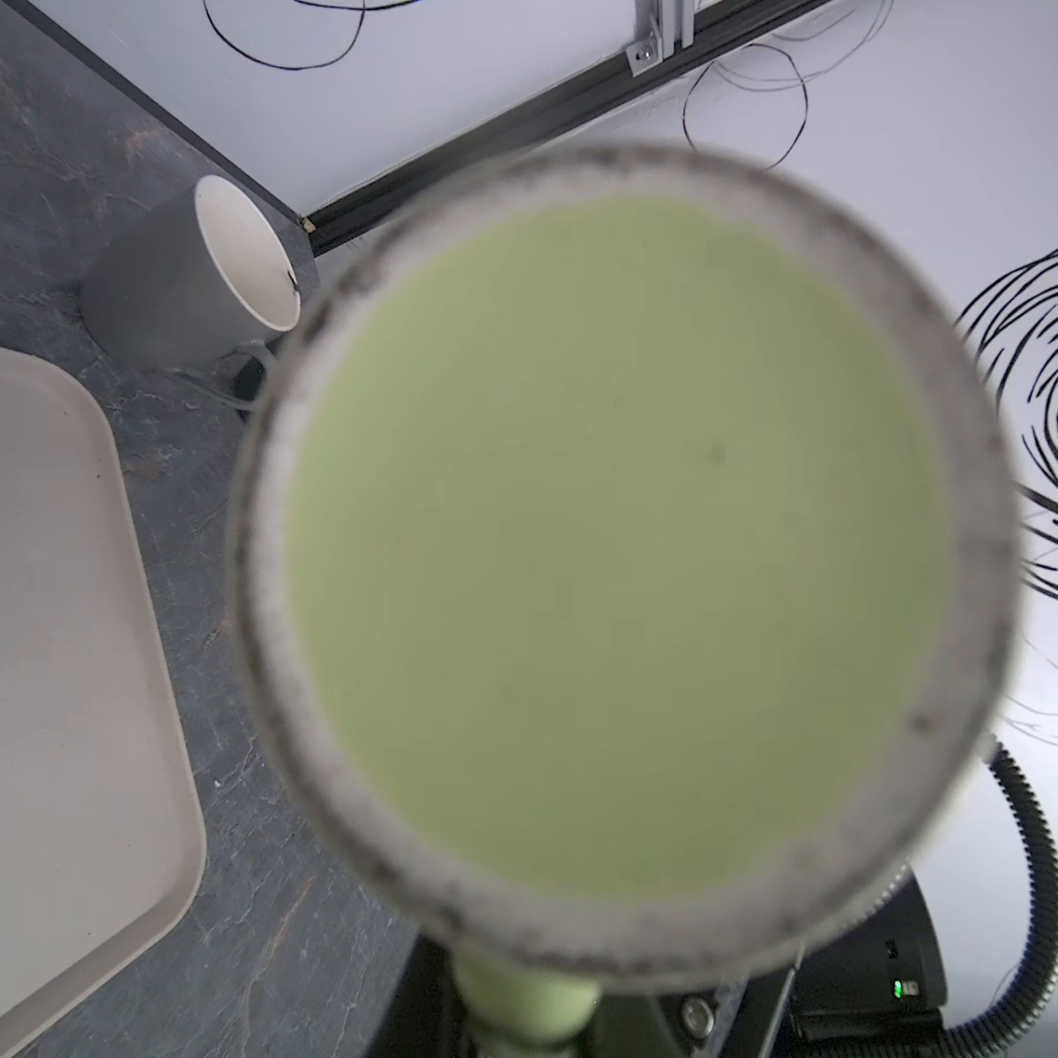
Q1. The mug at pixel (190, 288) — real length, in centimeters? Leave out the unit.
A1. 11.8

